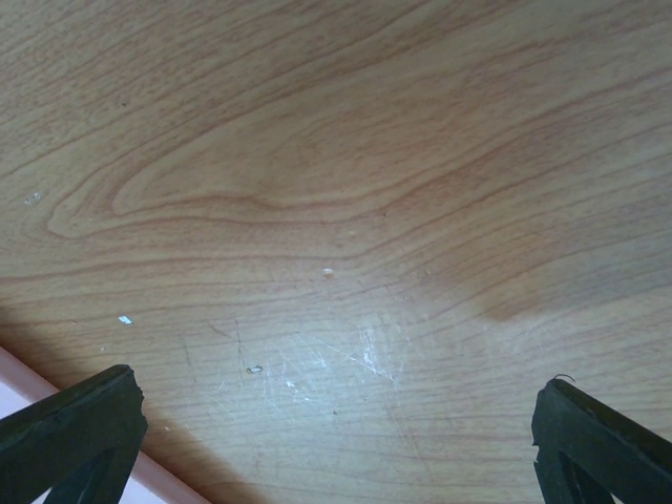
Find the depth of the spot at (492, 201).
10.5 cm or so.
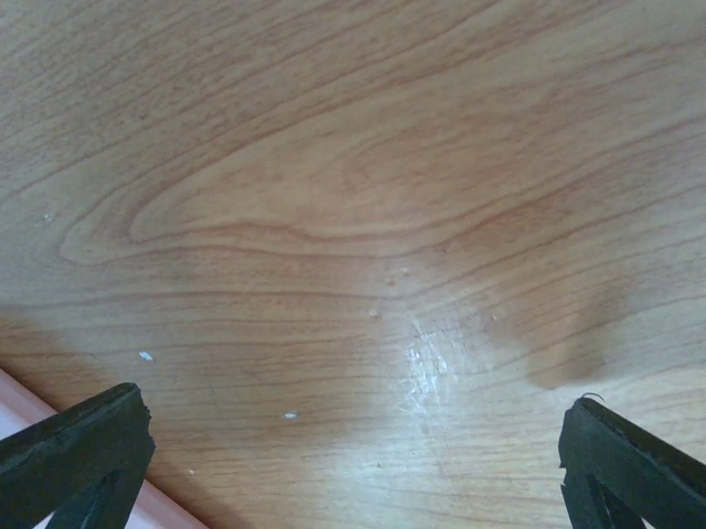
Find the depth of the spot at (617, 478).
7.1 cm or so.
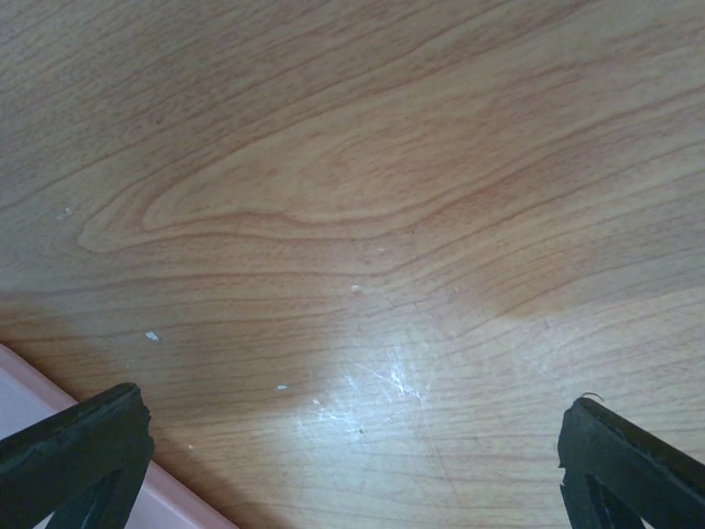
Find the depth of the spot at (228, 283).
13.4 cm or so.
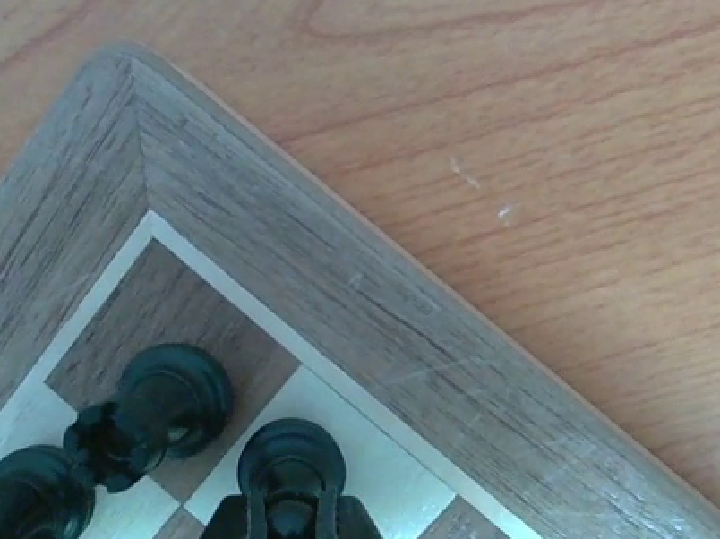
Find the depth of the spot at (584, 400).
12.4 cm or so.
